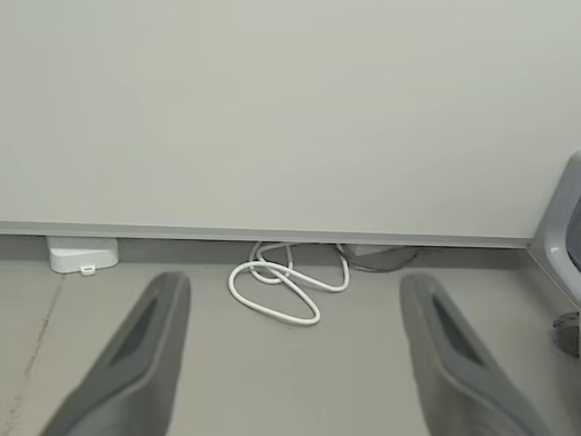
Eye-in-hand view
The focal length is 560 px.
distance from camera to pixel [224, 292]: 80 centimetres
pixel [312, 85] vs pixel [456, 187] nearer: Pixel [312, 85]
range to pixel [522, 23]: 68 centimetres
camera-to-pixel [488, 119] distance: 75 centimetres
